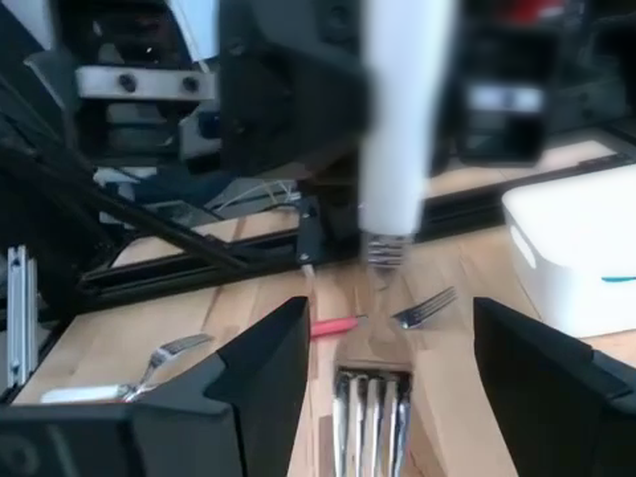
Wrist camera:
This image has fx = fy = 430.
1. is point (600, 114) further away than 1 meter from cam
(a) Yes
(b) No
(a) Yes
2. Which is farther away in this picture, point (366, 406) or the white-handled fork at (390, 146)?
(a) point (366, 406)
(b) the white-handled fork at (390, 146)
(a) point (366, 406)
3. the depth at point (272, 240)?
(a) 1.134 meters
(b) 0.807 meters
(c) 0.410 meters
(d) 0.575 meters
(d) 0.575 meters
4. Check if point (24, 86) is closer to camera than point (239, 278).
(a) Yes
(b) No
(b) No
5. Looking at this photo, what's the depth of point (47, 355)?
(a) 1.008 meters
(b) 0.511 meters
(b) 0.511 meters
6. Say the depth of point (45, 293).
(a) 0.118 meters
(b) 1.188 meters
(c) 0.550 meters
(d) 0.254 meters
(c) 0.550 meters
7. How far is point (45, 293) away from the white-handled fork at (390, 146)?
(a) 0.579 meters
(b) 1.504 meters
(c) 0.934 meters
(a) 0.579 meters
